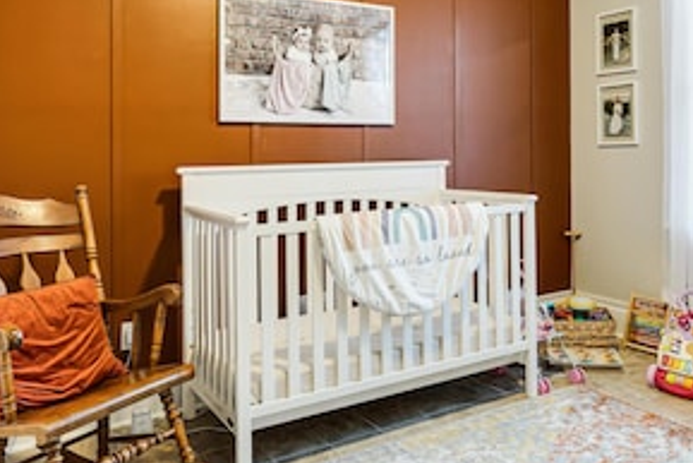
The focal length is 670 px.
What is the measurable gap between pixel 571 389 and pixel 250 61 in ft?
6.90

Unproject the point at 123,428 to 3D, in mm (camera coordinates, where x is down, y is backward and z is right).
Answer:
(761, -2923, -858)

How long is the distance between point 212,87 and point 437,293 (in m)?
1.35

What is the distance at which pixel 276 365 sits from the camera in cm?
258

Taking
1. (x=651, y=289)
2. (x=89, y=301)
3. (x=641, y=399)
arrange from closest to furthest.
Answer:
(x=89, y=301)
(x=641, y=399)
(x=651, y=289)

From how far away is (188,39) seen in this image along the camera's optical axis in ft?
9.61

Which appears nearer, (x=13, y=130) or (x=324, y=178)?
(x=13, y=130)

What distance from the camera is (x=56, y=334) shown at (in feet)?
7.48

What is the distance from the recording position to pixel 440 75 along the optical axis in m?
3.57

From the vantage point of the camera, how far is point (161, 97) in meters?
2.92

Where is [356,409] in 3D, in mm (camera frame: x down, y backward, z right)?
(745, -2989, 66)

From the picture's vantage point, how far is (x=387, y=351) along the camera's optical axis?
264 cm

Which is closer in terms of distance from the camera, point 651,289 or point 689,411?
point 689,411

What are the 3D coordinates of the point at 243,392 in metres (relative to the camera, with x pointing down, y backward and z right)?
(0.52, -2.36, -0.32)

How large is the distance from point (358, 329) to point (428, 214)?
0.55 m

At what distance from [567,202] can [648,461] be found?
2041mm

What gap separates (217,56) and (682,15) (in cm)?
232

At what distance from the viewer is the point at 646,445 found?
2.44 m

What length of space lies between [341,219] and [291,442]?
884 mm

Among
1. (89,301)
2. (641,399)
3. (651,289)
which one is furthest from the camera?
(651,289)

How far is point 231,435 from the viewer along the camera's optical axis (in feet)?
9.12

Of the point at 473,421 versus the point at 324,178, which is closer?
the point at 473,421

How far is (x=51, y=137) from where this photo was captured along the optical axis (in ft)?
9.02
